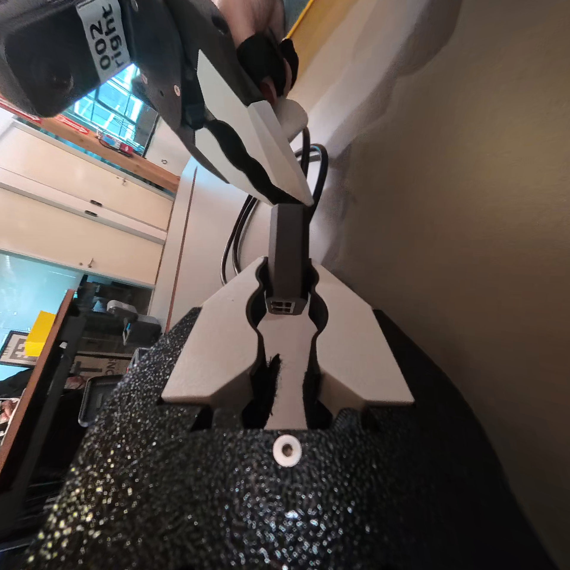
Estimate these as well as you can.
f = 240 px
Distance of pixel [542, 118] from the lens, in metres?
It's roughly 0.099 m from the lens.
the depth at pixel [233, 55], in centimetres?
12.6 cm from the camera.
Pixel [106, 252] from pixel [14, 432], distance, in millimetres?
Best guess: 3380 mm.
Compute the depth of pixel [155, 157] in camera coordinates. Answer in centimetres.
Its depth is about 409.6 cm.
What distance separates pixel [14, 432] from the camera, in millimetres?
1026 mm from the camera.
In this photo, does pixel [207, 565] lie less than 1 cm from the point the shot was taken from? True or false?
false
